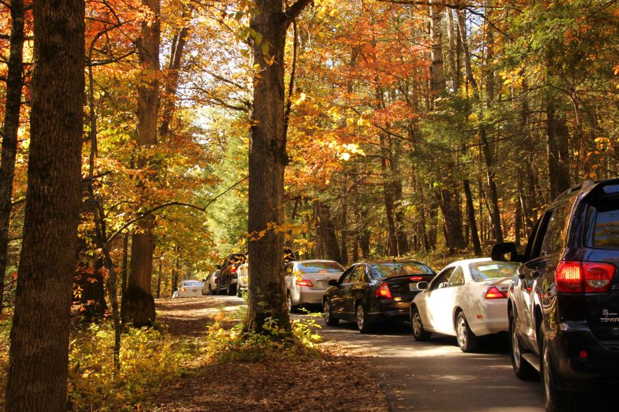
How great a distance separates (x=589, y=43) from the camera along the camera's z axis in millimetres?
12528

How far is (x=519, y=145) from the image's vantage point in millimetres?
19740

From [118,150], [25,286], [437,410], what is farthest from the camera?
[118,150]

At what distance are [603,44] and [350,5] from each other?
15.7 m

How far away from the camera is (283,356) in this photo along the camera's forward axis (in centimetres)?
1011

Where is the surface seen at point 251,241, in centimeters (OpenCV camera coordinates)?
(-109, 67, 1117)

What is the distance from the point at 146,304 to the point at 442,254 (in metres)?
15.2

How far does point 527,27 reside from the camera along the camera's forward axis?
13531mm

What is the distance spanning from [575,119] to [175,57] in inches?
544

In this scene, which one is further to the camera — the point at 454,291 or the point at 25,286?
the point at 454,291

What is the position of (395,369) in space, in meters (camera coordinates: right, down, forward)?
(1.31, 2.51, 9.02)

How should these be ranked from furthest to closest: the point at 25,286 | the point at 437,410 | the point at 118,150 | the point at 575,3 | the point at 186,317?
the point at 186,317 → the point at 118,150 → the point at 575,3 → the point at 437,410 → the point at 25,286

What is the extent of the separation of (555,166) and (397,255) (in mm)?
16655

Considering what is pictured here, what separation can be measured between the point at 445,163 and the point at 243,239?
11233mm

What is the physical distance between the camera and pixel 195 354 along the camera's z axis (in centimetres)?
1188

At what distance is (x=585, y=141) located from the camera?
19.2m

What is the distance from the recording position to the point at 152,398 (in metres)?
8.25

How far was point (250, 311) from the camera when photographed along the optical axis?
11125mm

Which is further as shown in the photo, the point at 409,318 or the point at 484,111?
the point at 484,111

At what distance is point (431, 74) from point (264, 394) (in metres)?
21.5

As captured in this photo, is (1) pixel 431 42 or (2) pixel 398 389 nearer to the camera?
(2) pixel 398 389

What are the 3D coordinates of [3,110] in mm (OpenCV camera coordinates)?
(-6783, -2125, 13068)

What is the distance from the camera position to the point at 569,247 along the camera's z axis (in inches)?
197
